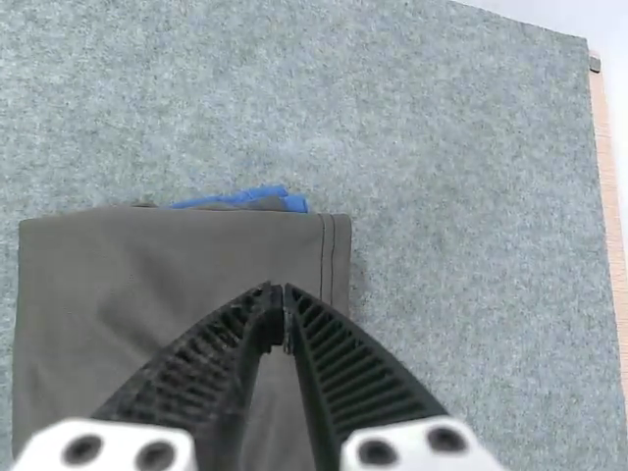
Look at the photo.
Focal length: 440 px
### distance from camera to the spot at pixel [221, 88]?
0.30 m, roughly.

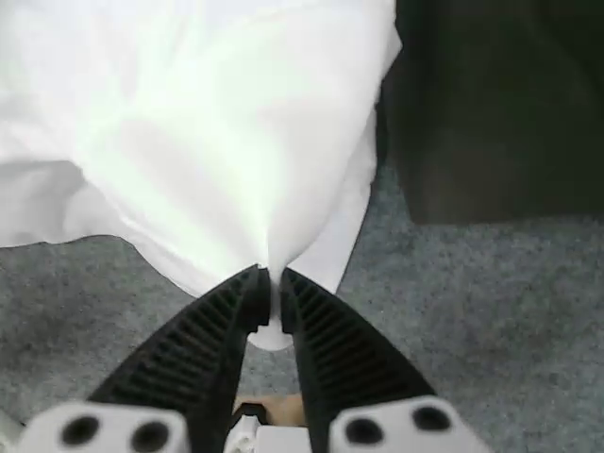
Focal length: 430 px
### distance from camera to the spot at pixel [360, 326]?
0.10 m, roughly.

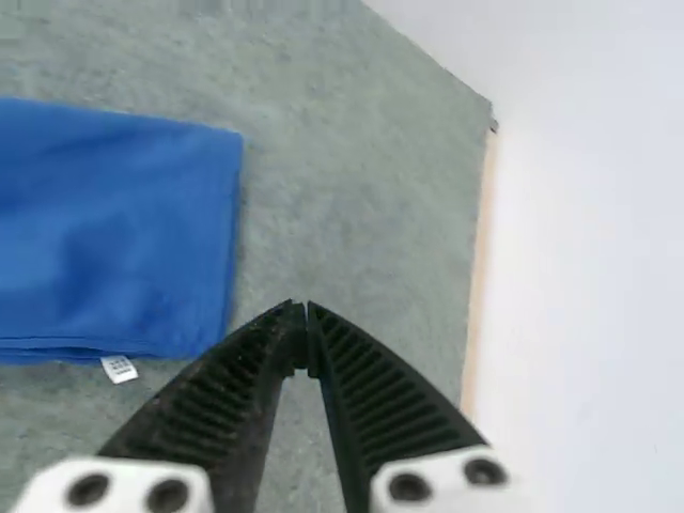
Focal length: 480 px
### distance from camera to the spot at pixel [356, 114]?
0.42 m, roughly.

